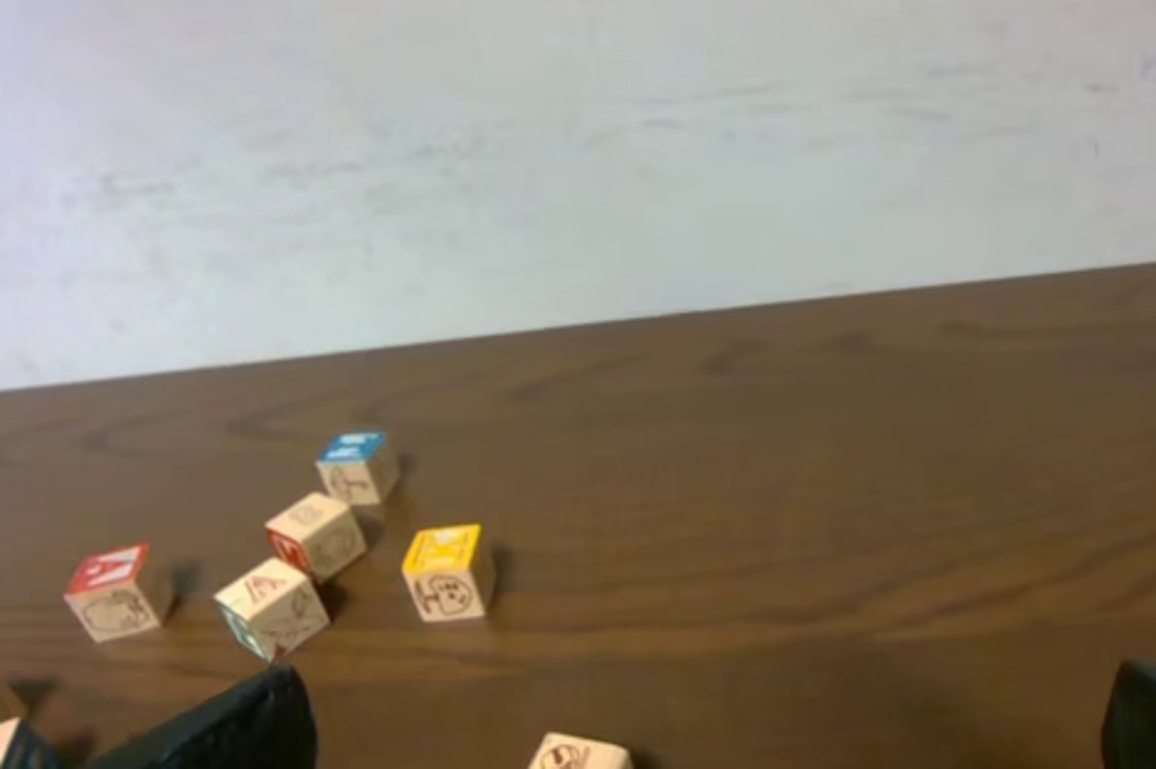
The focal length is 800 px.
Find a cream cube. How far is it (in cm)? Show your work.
Pixel: (314, 533)
Endpoints: (296, 506), (339, 569)
Size in pixels = √((339 - 296)² + (569 - 506)²) = 76 px
True size ≈ 3.7 cm
Distance from the camera = focal length × true size / size in pixels = 800 × 3.7 / 76 = 38.9 cm
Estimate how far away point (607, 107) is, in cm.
52.9
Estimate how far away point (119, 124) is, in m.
0.536
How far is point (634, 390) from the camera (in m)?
0.519
